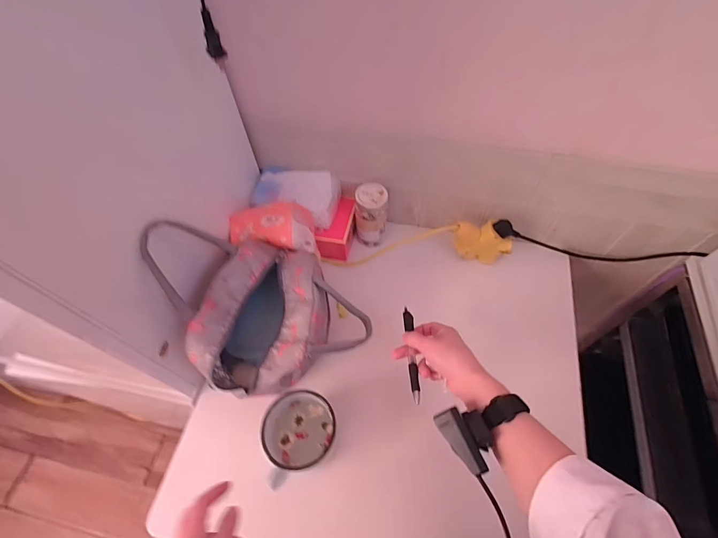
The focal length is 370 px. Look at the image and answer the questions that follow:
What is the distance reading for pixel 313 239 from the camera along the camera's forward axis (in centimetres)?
63.6

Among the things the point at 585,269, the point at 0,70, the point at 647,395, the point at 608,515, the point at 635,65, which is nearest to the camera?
the point at 608,515

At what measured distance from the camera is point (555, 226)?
2.217ft

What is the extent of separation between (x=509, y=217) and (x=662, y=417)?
44.4 cm

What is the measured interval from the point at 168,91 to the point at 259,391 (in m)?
0.46

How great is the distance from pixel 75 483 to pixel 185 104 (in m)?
1.31

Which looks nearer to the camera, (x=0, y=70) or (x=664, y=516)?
(x=664, y=516)

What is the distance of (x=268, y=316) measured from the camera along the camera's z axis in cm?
59.2

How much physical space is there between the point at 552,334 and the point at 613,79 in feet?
1.28

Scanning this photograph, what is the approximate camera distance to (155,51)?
0.54 meters

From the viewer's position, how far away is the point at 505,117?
0.57 m

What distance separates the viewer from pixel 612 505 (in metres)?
0.31

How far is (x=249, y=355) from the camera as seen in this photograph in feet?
1.90

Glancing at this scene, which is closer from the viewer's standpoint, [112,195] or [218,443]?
[112,195]

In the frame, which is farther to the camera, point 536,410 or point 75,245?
point 536,410

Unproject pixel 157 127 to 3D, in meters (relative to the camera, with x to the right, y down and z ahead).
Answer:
(-0.297, -0.208, 0.549)

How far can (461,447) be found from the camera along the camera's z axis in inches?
15.62

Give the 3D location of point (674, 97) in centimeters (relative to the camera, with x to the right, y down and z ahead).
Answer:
(41.0, -22.4, 48.5)

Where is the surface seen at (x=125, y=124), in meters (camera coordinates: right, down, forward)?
(-0.321, -0.198, 0.514)

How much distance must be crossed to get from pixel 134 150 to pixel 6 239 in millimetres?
209

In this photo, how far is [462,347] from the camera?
1.573 feet

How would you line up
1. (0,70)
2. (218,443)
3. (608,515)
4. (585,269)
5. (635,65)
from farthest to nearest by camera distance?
(585,269) > (218,443) > (635,65) > (0,70) > (608,515)

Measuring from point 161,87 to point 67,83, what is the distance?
12.5 centimetres
